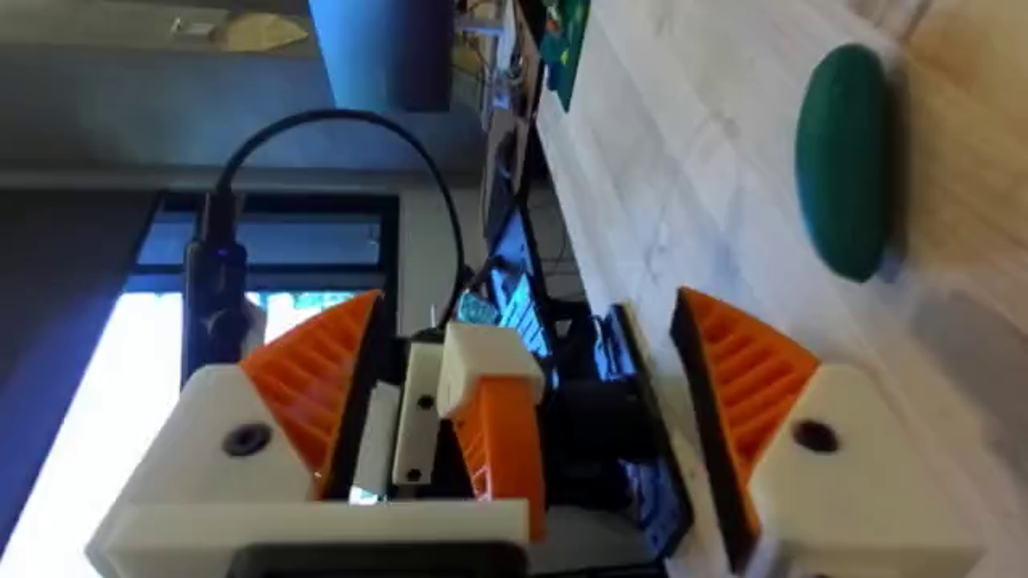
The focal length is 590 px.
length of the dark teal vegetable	3.6 inches
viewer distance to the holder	8.8 inches
